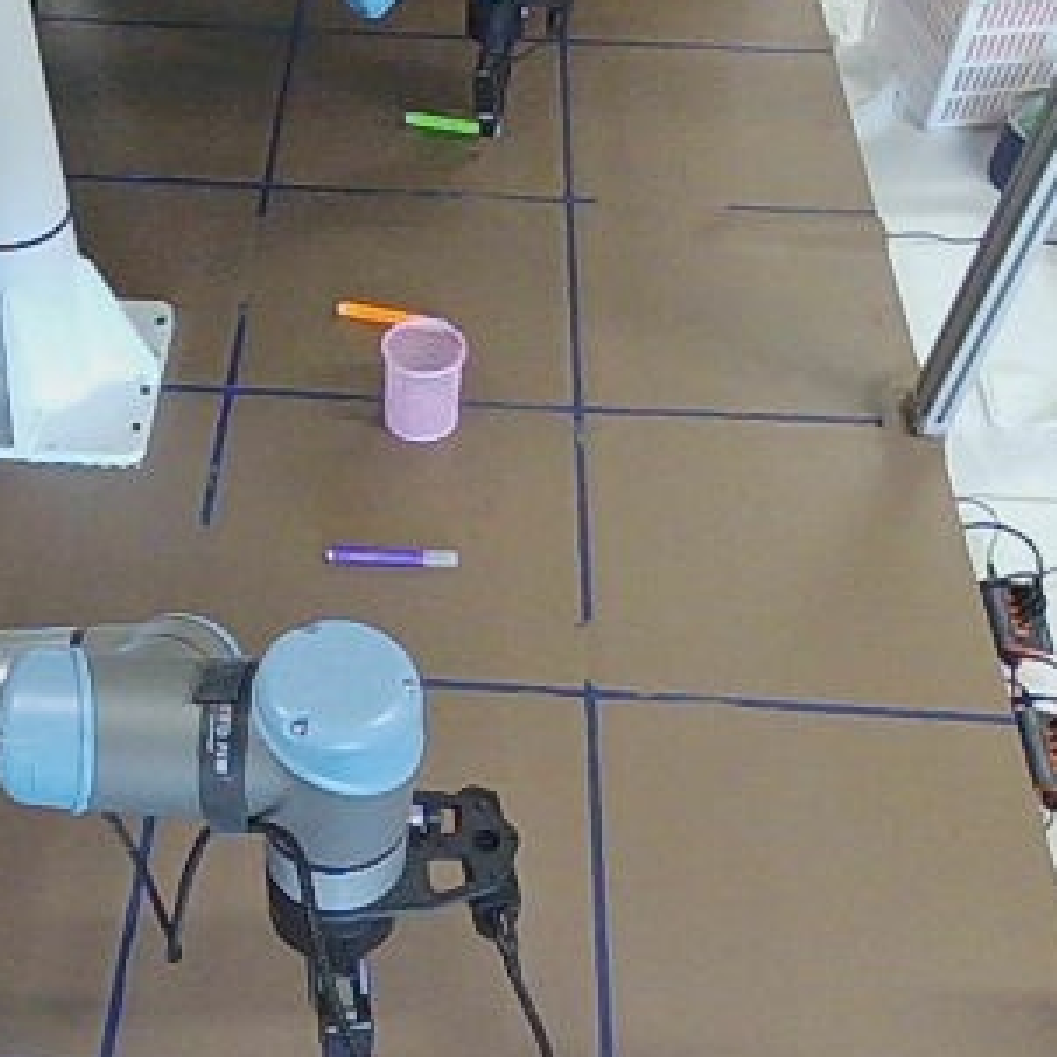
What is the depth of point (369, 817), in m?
0.60
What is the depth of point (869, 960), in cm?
108.0
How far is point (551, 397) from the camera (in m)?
1.48
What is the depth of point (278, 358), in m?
1.52
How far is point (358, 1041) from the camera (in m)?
0.72
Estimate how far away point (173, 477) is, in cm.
140.3
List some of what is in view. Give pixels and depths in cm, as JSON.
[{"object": "aluminium frame post", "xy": [932, 407], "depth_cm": 141.3}]
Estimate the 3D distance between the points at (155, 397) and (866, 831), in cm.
87.6
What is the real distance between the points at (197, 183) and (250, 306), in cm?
27.0
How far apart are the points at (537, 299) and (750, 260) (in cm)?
28.8
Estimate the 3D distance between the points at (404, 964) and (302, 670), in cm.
56.0
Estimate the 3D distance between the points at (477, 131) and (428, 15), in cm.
33.3
